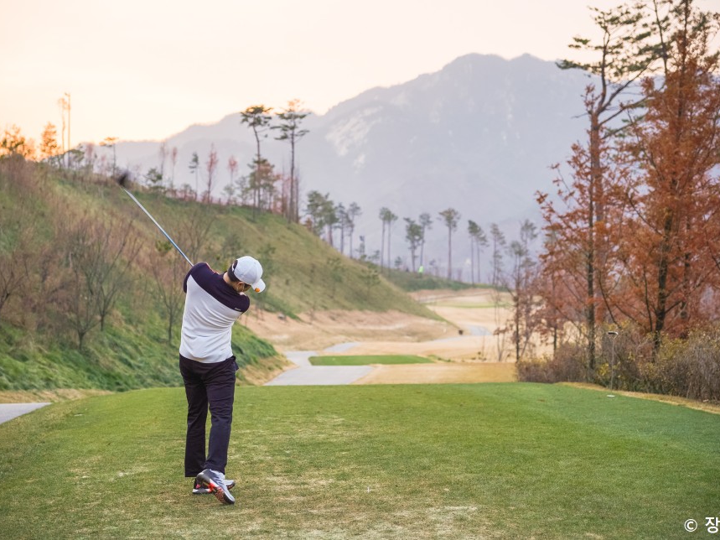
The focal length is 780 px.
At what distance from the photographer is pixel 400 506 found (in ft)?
21.7

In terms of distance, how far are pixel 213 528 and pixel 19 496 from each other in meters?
2.25

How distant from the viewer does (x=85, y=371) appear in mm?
23756

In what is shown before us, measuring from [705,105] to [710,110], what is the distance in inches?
8.9

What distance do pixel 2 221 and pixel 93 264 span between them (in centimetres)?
446

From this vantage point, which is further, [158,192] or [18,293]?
[158,192]

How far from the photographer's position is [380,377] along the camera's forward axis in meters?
31.6

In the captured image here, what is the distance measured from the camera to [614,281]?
78.9ft

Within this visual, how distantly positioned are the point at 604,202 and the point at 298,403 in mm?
12879

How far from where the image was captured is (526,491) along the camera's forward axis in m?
7.01

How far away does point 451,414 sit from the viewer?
12.1 metres

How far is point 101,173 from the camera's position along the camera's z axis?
226ft

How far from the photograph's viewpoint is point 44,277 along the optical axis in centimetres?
2545

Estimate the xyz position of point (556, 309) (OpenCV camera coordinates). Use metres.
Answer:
(6.93, 1.41, 27.63)

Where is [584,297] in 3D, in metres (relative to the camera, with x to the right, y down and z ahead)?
(7.76, 0.94, 27.02)

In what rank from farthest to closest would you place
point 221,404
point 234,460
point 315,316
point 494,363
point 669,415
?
1. point 315,316
2. point 494,363
3. point 669,415
4. point 234,460
5. point 221,404

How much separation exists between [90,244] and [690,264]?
766 inches

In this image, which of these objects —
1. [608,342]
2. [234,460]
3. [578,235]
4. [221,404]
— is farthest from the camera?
[578,235]

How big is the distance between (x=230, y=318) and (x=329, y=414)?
5.23m

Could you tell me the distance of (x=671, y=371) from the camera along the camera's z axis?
15.9m

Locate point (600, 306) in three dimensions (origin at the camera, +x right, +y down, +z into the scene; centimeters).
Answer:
(732, 111, 2380)

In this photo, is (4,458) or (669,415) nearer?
(4,458)

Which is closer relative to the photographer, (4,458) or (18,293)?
(4,458)
